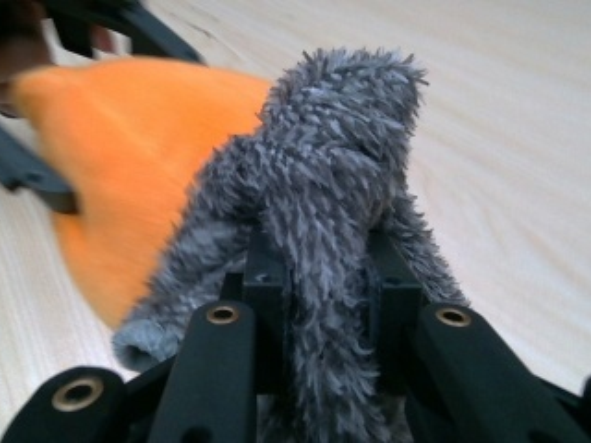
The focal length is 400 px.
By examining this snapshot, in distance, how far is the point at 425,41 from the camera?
35.4 centimetres

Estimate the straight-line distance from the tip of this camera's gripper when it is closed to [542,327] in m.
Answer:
0.130

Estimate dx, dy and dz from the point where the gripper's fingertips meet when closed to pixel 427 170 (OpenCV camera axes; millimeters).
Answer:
(77, -37, 135)

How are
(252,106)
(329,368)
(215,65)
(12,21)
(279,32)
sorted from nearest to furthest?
(329,368) < (252,106) < (12,21) < (215,65) < (279,32)

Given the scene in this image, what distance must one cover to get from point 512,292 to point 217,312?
16.8 centimetres

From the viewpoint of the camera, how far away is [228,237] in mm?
88

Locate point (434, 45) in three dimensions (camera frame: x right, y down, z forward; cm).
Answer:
(11.9, -15.2, 35.0)

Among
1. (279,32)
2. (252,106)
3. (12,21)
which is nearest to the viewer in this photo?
(252,106)

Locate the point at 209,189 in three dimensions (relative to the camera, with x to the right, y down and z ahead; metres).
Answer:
(-0.019, -0.007, 0.088)

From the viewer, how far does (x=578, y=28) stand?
35.1cm

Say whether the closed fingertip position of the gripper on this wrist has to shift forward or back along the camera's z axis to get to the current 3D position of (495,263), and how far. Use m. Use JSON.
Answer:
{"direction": "forward", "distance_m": 0.090}

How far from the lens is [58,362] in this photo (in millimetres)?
179

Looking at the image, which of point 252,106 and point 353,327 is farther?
point 252,106

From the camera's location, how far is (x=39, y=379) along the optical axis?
0.174 m

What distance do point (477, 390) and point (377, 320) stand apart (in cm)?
2.2

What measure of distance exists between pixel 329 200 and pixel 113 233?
2.34 inches

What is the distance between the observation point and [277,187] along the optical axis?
79mm

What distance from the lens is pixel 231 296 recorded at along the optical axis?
0.264 ft

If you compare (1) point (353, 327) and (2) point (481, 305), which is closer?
(1) point (353, 327)

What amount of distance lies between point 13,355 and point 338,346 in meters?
0.184

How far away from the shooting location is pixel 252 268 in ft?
0.244

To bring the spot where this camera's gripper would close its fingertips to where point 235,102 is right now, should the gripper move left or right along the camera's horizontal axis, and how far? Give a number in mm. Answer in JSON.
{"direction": "left", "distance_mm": 19}

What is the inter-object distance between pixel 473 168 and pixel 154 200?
0.684ft

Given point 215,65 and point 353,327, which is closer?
point 353,327

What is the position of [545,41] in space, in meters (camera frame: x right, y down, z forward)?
(0.207, -0.149, 0.341)

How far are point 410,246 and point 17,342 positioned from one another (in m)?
0.192

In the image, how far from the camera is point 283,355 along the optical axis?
0.073 m
